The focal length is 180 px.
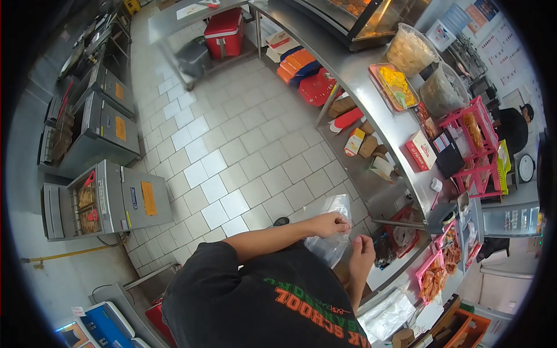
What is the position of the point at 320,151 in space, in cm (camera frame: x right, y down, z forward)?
(34.1, -19.1, 147.4)

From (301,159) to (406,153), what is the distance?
0.873 metres

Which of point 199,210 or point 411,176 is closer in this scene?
point 411,176

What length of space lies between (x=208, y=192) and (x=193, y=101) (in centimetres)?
87.7

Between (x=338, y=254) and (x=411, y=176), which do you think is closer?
(x=338, y=254)

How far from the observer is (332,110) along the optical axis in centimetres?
132.5

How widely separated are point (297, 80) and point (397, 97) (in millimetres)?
839

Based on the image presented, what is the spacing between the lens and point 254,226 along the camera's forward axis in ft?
4.537

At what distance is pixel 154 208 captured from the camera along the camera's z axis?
0.962 m

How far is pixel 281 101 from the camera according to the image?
1444 mm

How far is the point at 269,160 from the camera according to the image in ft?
4.781

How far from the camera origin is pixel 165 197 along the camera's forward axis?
1.211m

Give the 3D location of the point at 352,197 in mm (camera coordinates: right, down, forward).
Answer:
(614, 199, 1422)

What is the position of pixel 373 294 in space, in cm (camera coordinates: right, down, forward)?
(41.8, 54.2, 58.3)

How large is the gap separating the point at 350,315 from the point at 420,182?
734 mm

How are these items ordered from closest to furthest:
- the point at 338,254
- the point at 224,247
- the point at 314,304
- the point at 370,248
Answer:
the point at 314,304, the point at 224,247, the point at 370,248, the point at 338,254

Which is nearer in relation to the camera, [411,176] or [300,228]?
[300,228]

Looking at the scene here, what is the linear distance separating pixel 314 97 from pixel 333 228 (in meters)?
1.173

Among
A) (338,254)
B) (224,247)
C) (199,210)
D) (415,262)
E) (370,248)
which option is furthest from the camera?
(199,210)

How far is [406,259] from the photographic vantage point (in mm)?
1028

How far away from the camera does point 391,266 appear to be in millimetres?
1068

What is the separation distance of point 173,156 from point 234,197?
0.672 m

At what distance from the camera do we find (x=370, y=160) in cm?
132.4
